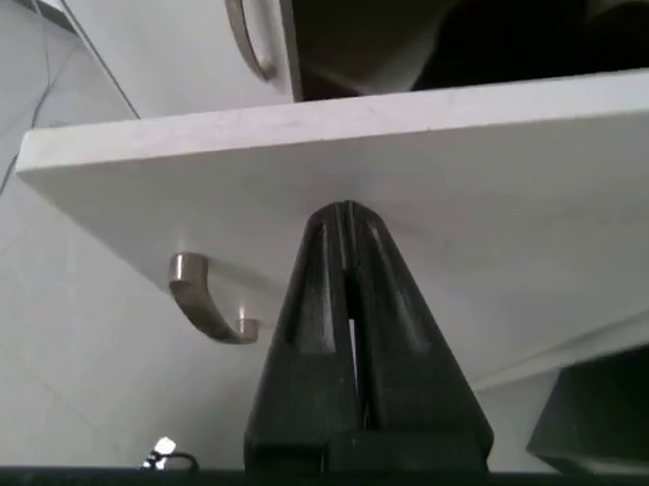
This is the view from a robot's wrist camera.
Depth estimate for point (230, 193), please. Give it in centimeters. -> I'd estimate 16.0 centimeters.
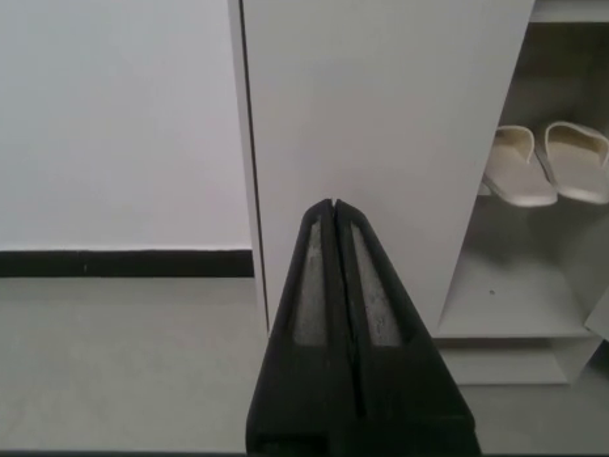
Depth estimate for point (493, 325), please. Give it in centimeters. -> I'd estimate 72.0 centimeters.
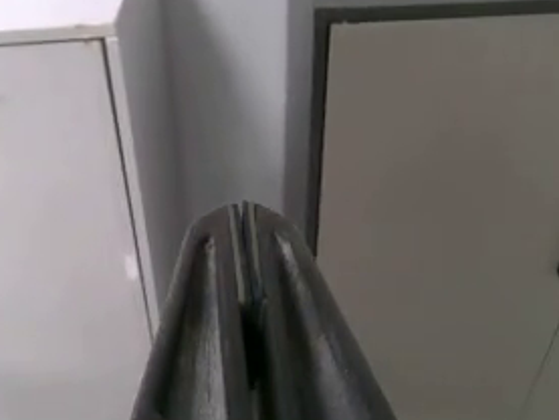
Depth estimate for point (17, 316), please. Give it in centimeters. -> I'd estimate 80.7 centimeters.
